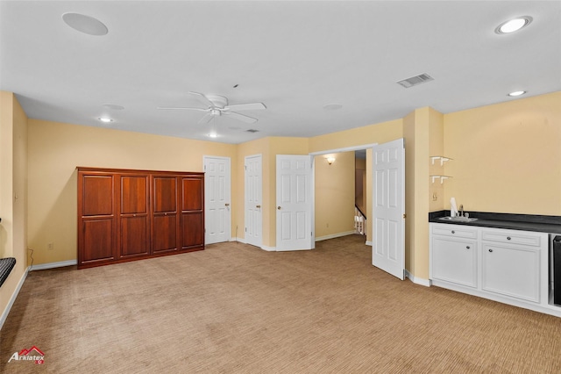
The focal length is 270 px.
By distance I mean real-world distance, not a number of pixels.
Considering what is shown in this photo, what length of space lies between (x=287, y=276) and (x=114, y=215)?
339 cm

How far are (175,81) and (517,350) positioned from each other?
13.9 ft

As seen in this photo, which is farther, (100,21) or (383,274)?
(383,274)

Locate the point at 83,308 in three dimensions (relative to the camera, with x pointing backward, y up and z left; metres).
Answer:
(-3.19, -1.45, 2.35)

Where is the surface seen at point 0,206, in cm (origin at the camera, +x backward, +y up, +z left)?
(-321, -24, 337)

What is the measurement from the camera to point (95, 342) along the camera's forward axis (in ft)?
8.12

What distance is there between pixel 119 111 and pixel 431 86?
14.7 ft

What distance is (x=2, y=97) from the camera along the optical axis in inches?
129

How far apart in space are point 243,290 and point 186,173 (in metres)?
3.16

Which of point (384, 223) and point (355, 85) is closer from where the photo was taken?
point (355, 85)

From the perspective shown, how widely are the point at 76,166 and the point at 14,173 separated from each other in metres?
1.53

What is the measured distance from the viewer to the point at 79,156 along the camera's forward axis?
512cm

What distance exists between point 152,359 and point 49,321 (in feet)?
5.08

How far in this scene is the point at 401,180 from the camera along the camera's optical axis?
4137 millimetres

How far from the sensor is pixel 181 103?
3742 mm

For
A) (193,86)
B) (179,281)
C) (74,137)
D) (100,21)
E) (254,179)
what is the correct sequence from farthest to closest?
(254,179) > (74,137) > (179,281) > (193,86) > (100,21)

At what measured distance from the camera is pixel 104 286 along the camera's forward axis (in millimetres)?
3875

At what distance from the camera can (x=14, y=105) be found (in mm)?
3473

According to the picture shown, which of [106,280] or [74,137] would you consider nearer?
[106,280]

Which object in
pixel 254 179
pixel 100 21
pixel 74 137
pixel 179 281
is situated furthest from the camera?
pixel 254 179

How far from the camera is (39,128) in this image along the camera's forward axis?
473 centimetres

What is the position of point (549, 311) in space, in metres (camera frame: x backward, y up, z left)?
(-2.98, -1.39, -3.00)

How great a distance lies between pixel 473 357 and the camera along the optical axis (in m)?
2.23
